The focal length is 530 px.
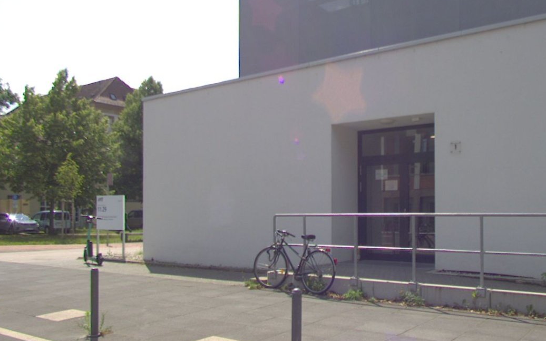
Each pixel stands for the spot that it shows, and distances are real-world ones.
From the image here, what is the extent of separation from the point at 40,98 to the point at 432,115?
2794cm

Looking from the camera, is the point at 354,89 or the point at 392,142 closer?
the point at 354,89

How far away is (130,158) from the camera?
167 feet

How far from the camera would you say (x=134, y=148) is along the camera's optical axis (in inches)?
2042

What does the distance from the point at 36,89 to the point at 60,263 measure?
759 inches

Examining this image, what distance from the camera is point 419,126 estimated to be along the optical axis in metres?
10.8

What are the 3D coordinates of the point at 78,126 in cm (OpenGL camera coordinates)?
(-1163, 251, -3278)

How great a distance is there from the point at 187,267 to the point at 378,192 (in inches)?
198

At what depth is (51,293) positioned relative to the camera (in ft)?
31.3

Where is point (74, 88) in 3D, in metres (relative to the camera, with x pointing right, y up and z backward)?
(-12.29, 4.93, -34.09)

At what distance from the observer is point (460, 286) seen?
7.72 meters

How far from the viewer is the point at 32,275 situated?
41.1 ft

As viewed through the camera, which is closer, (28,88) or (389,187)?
(389,187)

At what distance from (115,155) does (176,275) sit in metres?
22.3

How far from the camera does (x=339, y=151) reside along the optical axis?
11083mm

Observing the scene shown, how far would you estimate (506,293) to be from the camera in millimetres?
7337

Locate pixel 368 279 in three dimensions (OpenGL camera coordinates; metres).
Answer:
(1.58, -1.74, -8.45)

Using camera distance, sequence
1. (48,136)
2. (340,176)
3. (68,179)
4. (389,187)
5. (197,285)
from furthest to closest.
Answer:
(48,136) → (68,179) → (389,187) → (340,176) → (197,285)

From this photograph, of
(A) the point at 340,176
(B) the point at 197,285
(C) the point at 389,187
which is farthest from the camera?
(C) the point at 389,187

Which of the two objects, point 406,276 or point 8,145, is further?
point 8,145

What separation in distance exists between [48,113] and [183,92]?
21.0 m

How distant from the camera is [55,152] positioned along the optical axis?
99.5ft

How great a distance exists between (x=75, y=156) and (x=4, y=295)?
24.2m
